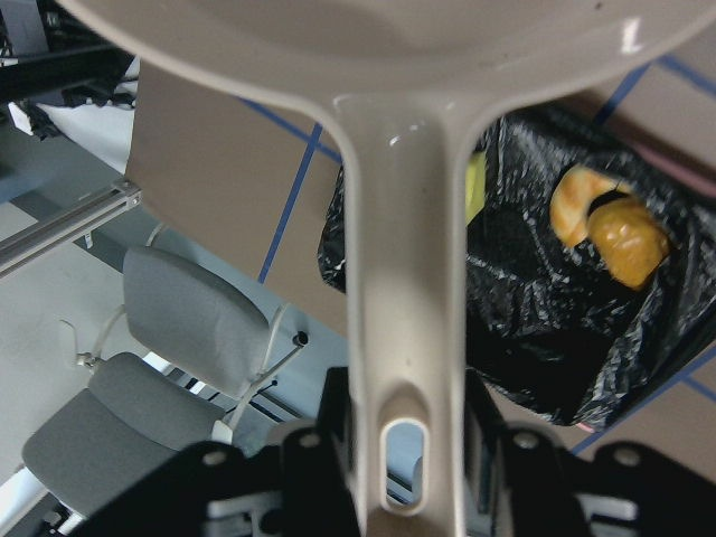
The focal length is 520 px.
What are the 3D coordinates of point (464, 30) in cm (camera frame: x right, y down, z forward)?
(3.1, -7.2, 15.7)

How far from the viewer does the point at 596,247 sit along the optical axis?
0.47 m

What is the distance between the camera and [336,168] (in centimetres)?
57.0

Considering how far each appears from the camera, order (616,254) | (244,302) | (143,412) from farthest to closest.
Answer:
(143,412) → (244,302) → (616,254)

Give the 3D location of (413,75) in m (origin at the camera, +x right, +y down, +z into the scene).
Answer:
(0.014, -0.054, 0.146)

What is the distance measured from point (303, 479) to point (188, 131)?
0.60 metres

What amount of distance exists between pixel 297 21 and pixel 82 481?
167.9 centimetres

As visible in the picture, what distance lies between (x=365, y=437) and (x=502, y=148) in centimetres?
37.2

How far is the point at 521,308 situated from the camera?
0.53 meters

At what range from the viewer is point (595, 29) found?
0.15m

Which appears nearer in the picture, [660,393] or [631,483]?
[631,483]

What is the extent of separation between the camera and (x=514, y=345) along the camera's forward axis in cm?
54.7

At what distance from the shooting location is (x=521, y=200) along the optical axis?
0.48m

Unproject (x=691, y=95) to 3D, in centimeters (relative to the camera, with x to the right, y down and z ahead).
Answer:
(26.5, -13.8, 41.5)

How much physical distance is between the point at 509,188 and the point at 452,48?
1.099ft

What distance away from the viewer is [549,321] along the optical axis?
0.52 m

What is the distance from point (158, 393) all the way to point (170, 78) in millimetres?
1242

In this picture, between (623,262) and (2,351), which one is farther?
(2,351)

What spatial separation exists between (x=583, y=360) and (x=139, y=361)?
149.0cm

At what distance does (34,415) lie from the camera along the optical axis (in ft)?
5.28

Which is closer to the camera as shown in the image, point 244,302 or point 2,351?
point 244,302

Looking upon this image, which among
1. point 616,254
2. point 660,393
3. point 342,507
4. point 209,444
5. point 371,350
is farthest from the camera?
point 660,393

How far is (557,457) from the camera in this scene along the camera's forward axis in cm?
10.1
